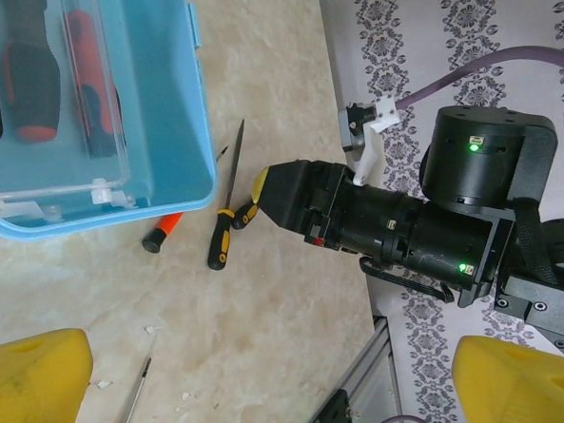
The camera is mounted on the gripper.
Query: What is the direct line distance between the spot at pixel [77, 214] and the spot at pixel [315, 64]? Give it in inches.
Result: 18.9 inches.
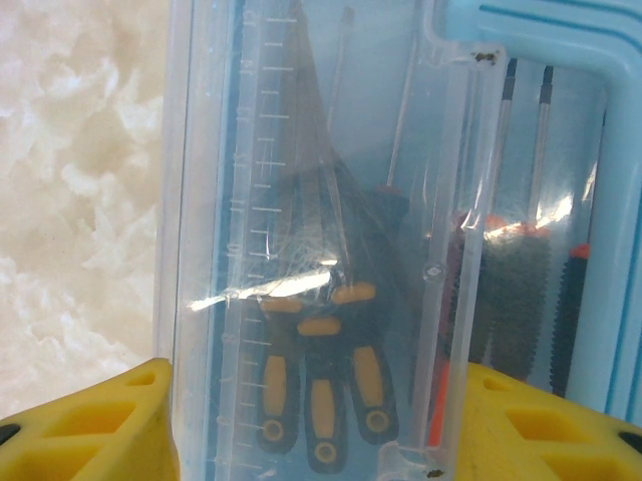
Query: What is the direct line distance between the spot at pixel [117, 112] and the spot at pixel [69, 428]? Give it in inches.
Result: 7.9 inches.
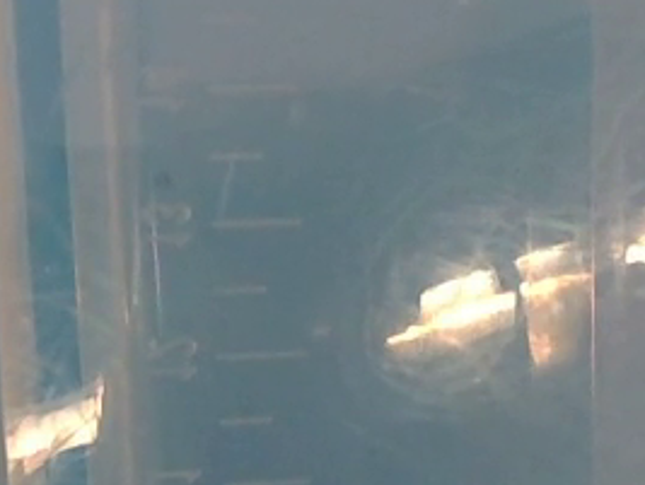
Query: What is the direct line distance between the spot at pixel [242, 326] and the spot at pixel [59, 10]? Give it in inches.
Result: 2.8 inches.
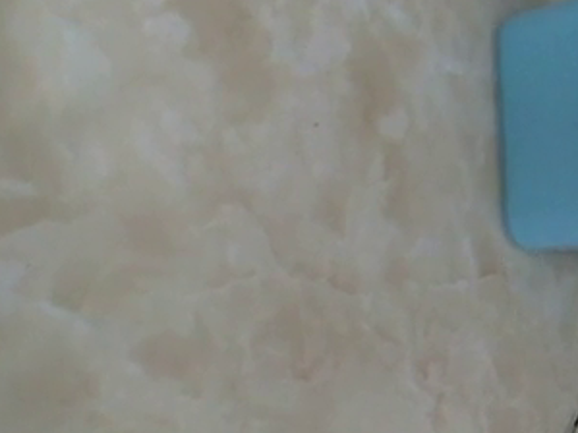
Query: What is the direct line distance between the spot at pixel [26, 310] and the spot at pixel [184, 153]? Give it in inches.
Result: 3.2 inches.
